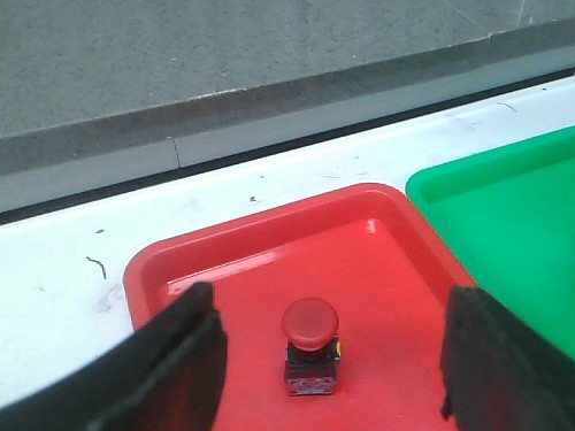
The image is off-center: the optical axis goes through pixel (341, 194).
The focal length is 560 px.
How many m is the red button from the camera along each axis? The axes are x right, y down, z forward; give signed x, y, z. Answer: [-0.020, 0.083, 0.378]
